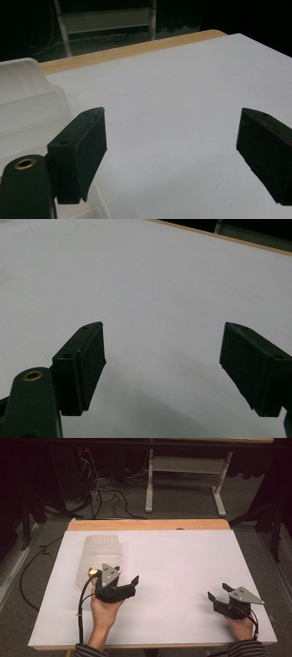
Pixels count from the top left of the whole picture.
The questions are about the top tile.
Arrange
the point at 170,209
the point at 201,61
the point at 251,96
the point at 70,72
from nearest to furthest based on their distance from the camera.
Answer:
the point at 170,209 < the point at 251,96 < the point at 70,72 < the point at 201,61

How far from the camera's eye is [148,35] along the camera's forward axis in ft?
6.190

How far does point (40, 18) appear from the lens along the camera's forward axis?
57.54 inches

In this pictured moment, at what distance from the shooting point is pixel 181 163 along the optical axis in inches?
9.67

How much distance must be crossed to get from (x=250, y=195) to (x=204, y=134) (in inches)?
3.72

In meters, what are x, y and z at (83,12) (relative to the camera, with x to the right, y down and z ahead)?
(-0.474, -0.739, 1.518)

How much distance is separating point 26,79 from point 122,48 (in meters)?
0.300

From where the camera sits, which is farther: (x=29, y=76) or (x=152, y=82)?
(x=152, y=82)

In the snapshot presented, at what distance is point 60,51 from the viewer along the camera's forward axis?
1.653 m

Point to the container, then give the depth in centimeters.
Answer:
[4,105], 22.6 centimeters

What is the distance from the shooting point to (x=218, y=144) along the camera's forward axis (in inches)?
10.53

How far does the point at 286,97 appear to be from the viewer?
0.350 m

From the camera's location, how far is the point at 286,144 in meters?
0.068

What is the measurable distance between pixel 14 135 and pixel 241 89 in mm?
364

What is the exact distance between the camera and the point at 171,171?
0.236 m

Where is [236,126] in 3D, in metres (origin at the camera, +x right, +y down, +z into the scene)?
(0.137, 0.026, 0.293)

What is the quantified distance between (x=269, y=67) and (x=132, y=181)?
0.391 m

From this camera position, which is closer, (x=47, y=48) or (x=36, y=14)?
(x=36, y=14)
